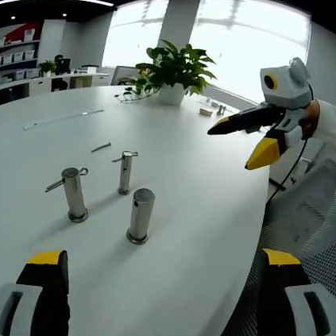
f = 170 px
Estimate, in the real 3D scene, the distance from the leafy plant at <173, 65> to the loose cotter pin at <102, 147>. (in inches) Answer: 24.9 in
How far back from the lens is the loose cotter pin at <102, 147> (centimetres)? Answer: 32.9 cm
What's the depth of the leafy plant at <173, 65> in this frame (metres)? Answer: 0.724 m
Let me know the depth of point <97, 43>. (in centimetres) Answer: 337.2 cm
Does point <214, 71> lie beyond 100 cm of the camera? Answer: yep
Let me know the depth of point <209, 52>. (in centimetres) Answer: 208.9 cm
